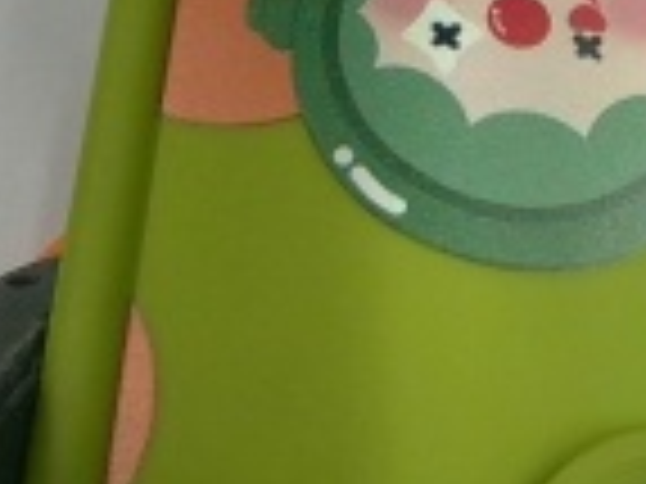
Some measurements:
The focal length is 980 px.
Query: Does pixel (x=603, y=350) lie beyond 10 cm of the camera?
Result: No.
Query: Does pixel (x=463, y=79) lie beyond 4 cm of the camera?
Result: Yes.
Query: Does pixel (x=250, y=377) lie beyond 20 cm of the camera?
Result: No.
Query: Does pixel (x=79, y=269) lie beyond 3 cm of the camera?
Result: Yes.
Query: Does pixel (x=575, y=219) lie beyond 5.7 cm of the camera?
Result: Yes.
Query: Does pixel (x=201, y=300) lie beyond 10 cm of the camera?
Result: No.
